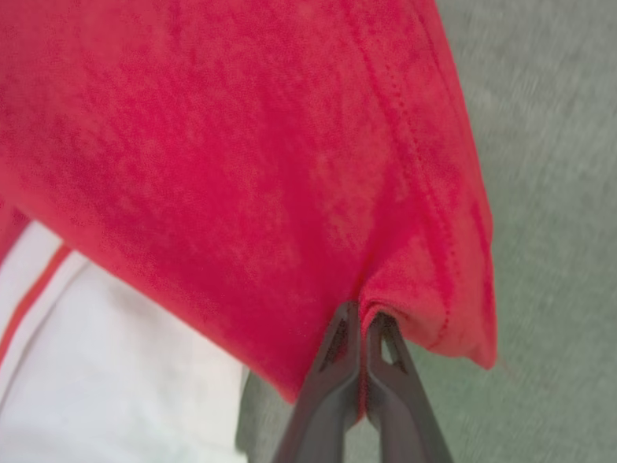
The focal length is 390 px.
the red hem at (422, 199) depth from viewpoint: 113 mm
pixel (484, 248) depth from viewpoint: 113 mm
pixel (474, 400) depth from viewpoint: 121 mm
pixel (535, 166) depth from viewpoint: 111 mm
